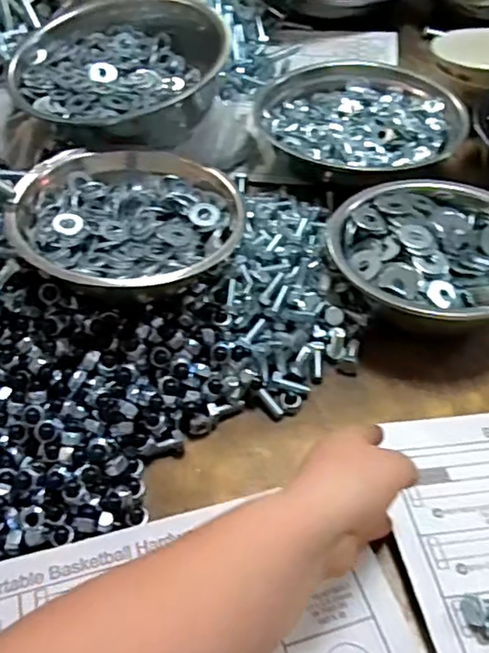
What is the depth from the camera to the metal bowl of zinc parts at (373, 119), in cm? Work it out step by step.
Edge pixels: (255, 123), (469, 114)
True size parallel to the image plane ≈ 23.7 cm
Size in pixels = √((469 − 255)² + (123 − 114)²) = 214 px
Focal length ≈ 600 px
Depth = focal length × true size / size in pixels = 600 × 23.7 / 214 = 66.4 cm
